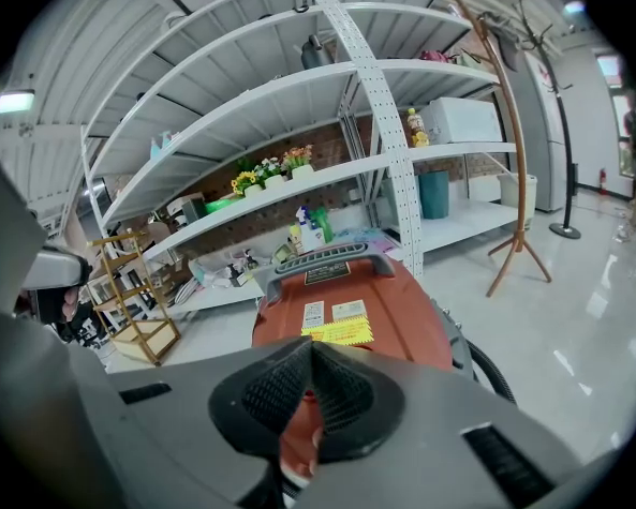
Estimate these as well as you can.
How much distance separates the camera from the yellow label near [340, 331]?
It's 14 cm away.

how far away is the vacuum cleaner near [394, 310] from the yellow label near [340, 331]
Roughly 5 cm.

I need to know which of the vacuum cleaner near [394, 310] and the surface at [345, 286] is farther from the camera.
The surface at [345, 286] is deeper.

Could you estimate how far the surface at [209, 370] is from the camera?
It's roughly 5 cm from the lens.

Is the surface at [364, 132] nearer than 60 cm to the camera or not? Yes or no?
No

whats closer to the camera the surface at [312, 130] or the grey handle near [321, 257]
The grey handle near [321, 257] is closer to the camera.

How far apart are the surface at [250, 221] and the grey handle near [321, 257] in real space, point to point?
Around 134 cm, point to point.

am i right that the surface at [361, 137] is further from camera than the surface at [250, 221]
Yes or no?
No

